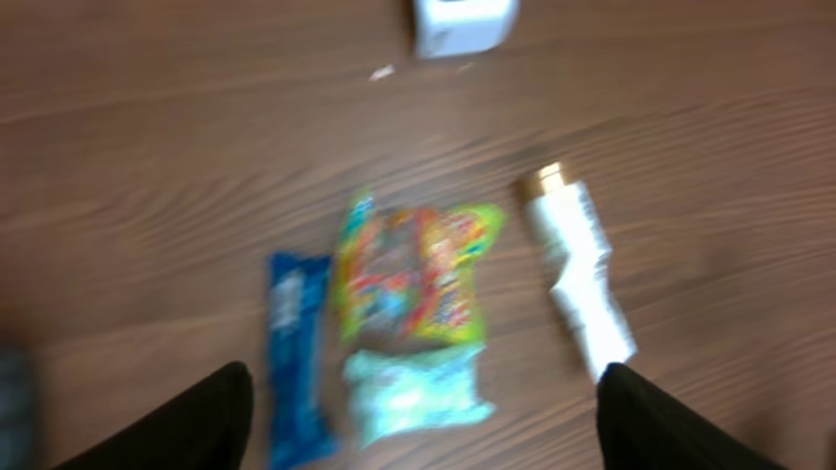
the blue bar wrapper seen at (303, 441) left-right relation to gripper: Left
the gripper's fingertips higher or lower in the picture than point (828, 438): Higher
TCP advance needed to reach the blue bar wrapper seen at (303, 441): 17.1 cm
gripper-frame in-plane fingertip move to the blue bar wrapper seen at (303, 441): Left 9.7 cm, then down 23.9 cm
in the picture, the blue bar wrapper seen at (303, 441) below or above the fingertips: Below
